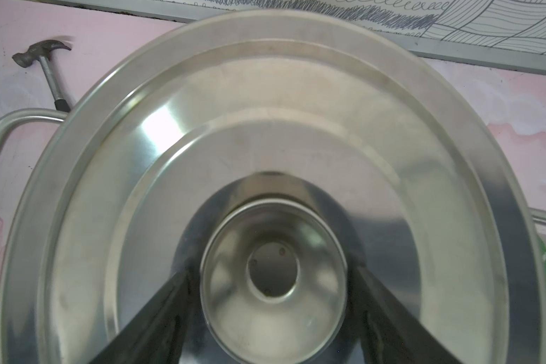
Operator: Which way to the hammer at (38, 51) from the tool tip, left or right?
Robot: left
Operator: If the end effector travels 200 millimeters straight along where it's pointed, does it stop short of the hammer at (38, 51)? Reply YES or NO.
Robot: YES
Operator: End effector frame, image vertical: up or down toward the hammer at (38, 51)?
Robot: up
